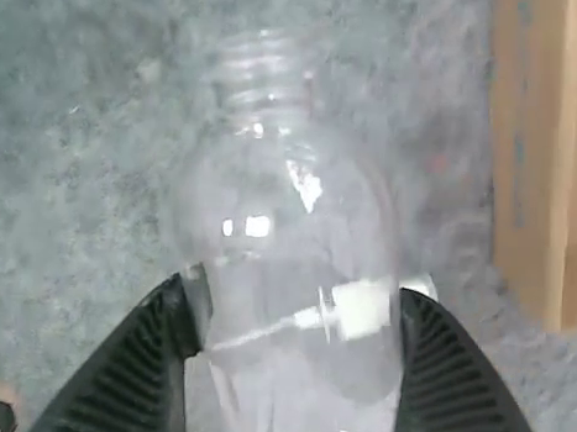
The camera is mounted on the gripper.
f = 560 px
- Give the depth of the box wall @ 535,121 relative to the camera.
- 17.9 cm.
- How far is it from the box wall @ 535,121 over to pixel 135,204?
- 14.9 cm.
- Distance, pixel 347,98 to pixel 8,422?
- 20.7 cm.
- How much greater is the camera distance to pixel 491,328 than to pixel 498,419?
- 15.7 cm.
